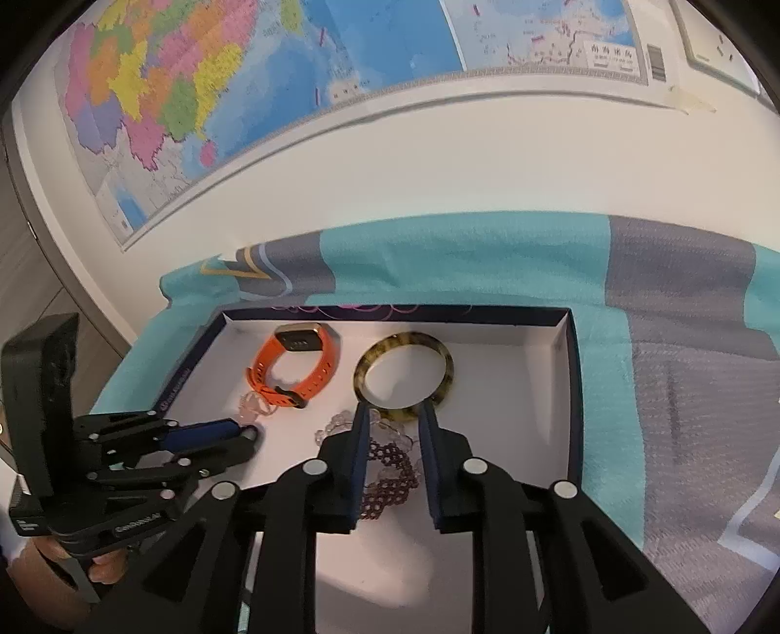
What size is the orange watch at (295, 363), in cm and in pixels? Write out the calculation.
True size ≈ 6.6 cm
Endpoints: (266, 401), (325, 326)
Apparent size = √((325 − 266)² + (401 − 326)²) = 95 px
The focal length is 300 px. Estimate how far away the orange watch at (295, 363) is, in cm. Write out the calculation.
Depth = focal length × true size ÷ apparent size = 300 × 6.6 ÷ 95 = 20.8 cm
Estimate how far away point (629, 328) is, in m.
0.142
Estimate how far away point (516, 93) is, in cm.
13.8
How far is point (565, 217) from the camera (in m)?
0.184
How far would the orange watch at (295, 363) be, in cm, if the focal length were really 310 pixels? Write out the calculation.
Depth = focal length × true size ÷ apparent size = 310 × 6.6 ÷ 95 = 21.5 cm
